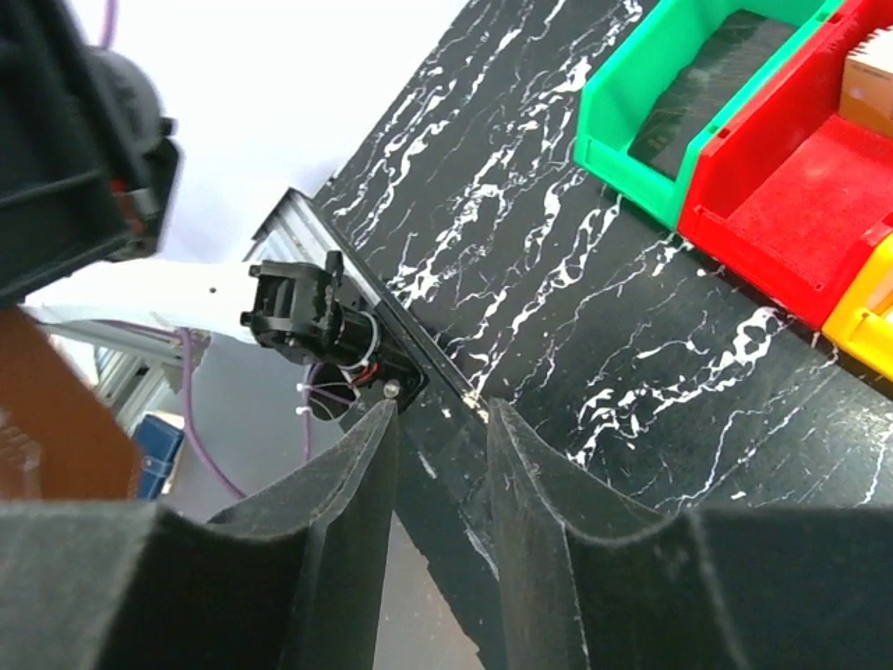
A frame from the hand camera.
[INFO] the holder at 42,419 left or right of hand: left
